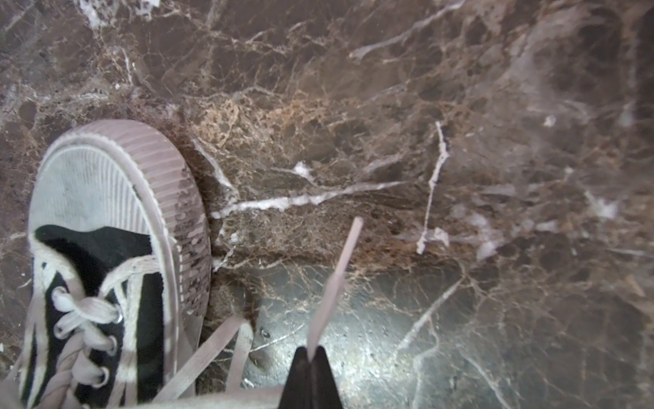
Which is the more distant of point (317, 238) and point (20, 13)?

point (20, 13)

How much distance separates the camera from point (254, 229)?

5 in

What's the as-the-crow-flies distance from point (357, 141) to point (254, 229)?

3 in

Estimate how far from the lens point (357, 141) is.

5 in

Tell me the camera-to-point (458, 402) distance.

5 in

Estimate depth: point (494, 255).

5 in

